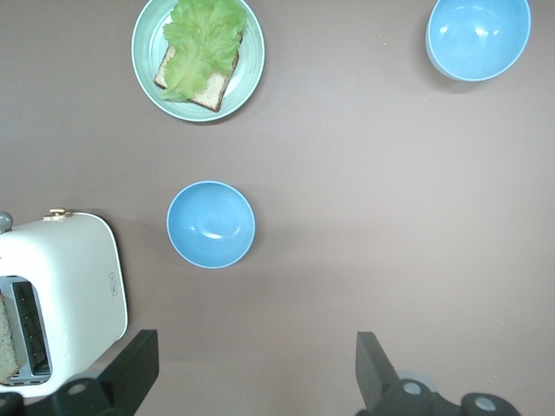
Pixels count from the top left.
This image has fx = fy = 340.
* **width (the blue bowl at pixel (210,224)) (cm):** 13.5
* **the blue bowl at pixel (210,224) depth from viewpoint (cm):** 54.8
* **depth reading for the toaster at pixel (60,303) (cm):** 42.1
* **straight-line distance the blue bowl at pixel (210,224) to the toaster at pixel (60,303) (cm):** 22.8
